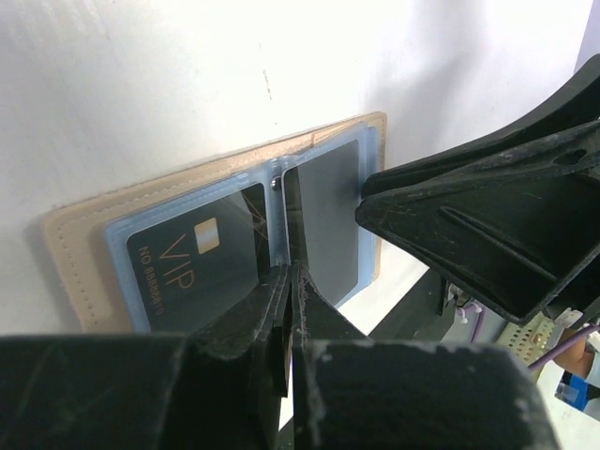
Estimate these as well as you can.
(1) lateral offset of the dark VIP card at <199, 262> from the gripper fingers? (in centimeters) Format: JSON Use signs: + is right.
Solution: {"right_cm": -3.2}
